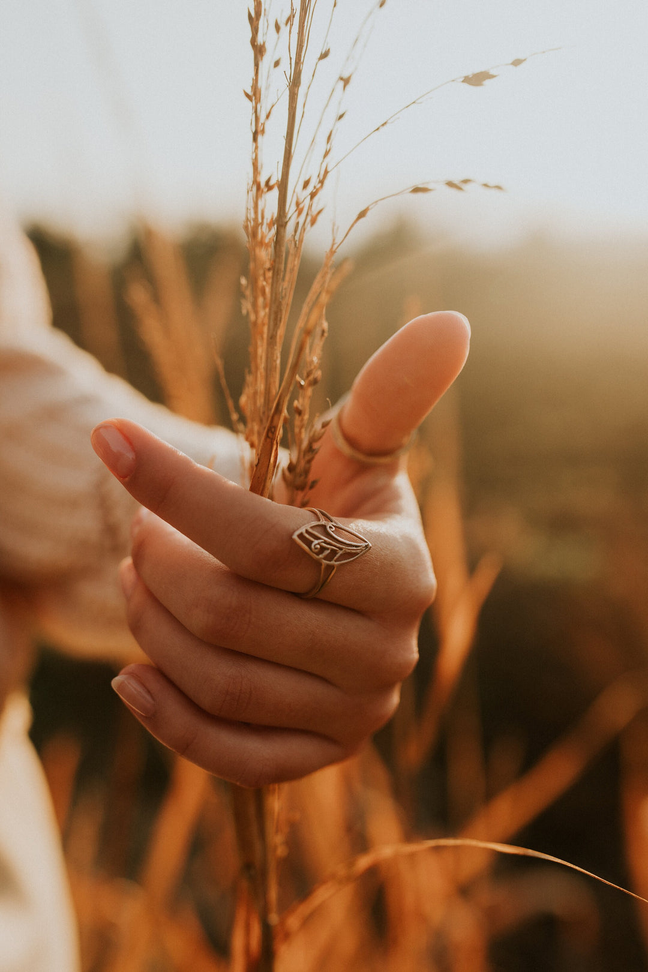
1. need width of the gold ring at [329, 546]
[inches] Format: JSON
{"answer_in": 0.7}
